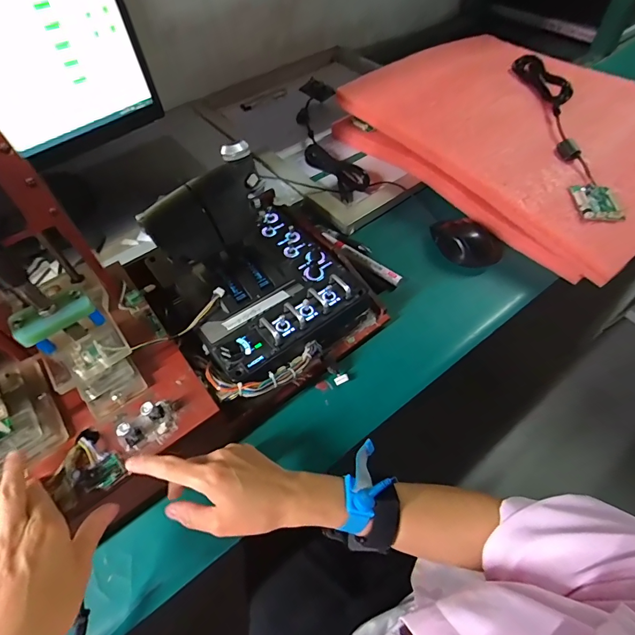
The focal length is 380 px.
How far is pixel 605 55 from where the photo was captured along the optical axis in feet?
2.756

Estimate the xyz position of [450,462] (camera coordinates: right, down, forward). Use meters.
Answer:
(0.546, 0.594, 1.569)

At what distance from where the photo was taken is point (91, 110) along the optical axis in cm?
58.8

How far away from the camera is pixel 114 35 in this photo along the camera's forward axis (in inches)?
21.76

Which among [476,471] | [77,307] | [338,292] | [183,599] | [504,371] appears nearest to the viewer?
[77,307]

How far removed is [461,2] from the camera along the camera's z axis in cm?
105.7

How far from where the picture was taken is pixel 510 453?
4.816 ft

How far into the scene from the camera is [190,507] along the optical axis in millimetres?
302

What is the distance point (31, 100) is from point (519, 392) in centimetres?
149.8

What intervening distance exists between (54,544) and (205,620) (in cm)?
44.3

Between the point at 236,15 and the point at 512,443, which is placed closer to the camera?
the point at 236,15

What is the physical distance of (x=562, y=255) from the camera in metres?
0.493

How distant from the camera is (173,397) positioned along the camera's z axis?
0.362 metres

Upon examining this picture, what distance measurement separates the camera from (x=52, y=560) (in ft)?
0.820

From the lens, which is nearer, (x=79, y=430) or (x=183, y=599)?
(x=79, y=430)

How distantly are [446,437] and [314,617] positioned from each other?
1217 millimetres

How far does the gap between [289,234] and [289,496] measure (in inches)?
12.15

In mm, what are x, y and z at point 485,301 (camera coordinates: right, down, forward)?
(229, -22, 521)

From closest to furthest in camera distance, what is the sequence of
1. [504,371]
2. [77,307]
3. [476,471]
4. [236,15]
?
[77,307], [236,15], [504,371], [476,471]

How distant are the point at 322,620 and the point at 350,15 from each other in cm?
135.1

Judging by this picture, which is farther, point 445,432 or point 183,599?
point 445,432

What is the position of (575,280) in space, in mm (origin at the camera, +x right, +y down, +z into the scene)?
(346, -50, 511)

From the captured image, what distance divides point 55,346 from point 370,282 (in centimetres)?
36.9
